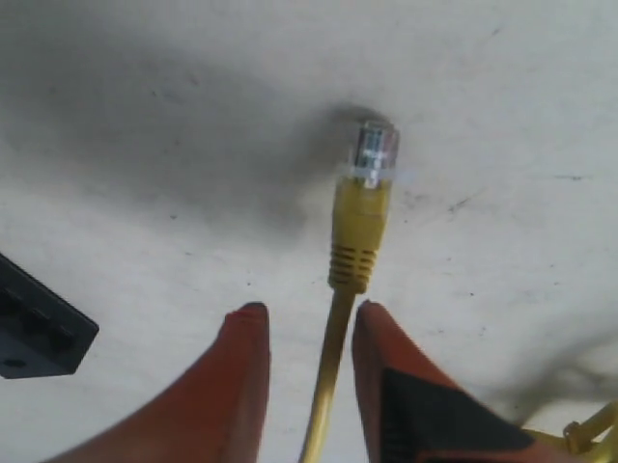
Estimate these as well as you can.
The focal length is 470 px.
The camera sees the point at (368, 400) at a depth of 10 centimeters.
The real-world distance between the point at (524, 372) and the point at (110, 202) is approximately 16 centimeters.
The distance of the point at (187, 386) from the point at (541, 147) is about 9 centimeters.
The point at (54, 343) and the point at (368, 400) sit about 16 centimeters from each other.
